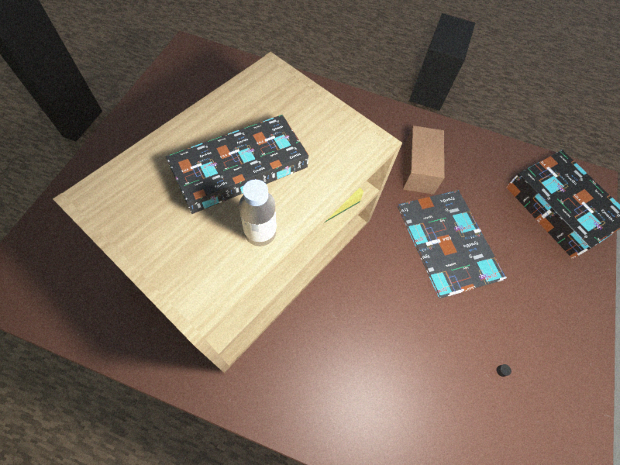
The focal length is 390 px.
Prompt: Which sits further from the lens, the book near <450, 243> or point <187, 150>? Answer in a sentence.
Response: I'd go with the book near <450, 243>.

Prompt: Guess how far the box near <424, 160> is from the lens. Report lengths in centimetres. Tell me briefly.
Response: Depth: 91.1 centimeters.

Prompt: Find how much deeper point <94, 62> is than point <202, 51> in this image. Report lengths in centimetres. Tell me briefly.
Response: 99.3 centimeters farther.

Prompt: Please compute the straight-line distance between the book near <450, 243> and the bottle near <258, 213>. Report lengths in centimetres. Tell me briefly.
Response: Close to 56.0 centimeters.

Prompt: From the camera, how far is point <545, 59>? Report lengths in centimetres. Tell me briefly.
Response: 236.6 centimeters.

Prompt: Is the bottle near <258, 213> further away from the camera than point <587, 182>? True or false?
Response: False.

